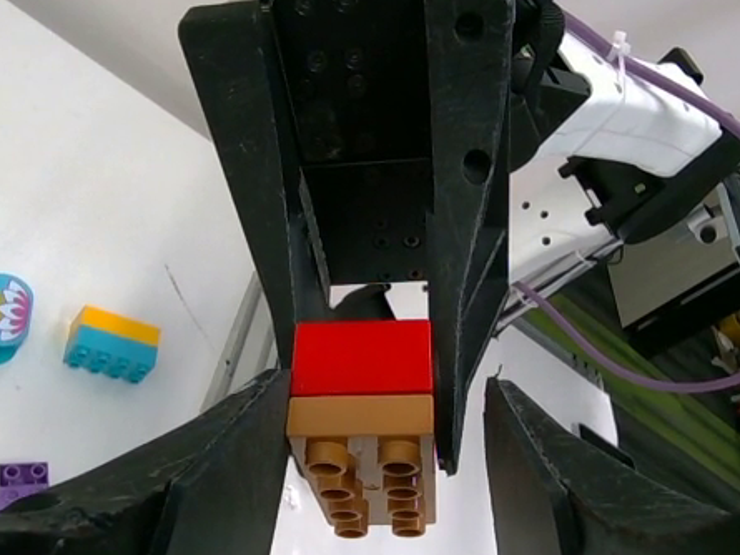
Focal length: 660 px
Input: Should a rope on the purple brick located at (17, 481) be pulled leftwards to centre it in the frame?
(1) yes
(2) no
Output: (2) no
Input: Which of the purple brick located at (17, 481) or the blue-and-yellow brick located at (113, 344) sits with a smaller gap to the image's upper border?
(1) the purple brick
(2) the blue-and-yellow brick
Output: (2) the blue-and-yellow brick
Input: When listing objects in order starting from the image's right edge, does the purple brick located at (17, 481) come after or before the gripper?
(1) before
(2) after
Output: (2) after
